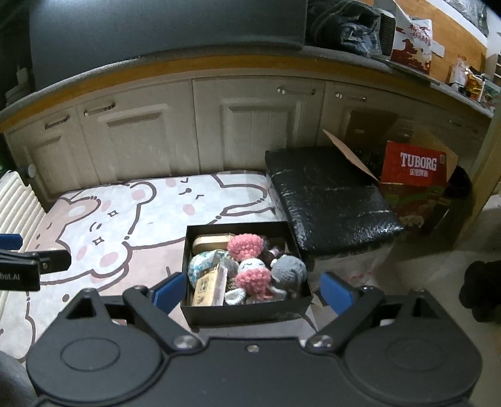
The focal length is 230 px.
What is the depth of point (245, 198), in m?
0.606
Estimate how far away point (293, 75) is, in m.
0.510
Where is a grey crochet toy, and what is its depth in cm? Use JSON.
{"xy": [287, 270], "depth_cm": 34.0}
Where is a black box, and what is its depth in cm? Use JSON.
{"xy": [223, 315], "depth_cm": 32.7}
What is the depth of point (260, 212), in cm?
56.9
